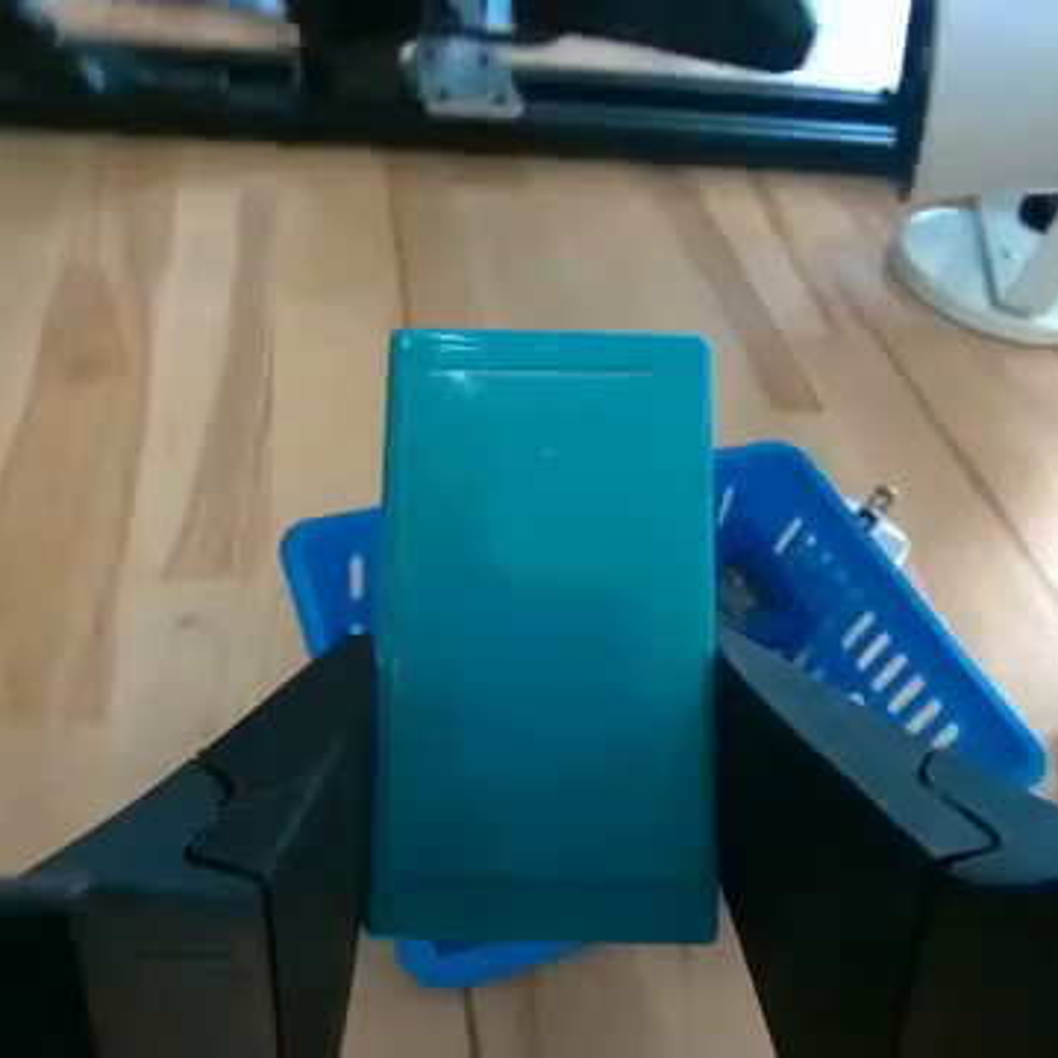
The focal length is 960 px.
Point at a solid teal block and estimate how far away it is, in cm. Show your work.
Location: (545, 556)
Endpoints: (542, 937), (550, 332)
Span in the image = √((550 − 542)² + (937 − 332)²) = 605 px
Real span ≈ 6.2 cm
Distance = focal length × real span ÷ span in the image = 960 × 6.2 ÷ 605 = 9.8 cm
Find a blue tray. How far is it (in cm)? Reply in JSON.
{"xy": [847, 618], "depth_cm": 26.1}
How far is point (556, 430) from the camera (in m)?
0.101
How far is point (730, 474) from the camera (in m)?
0.276
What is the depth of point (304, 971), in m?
0.071
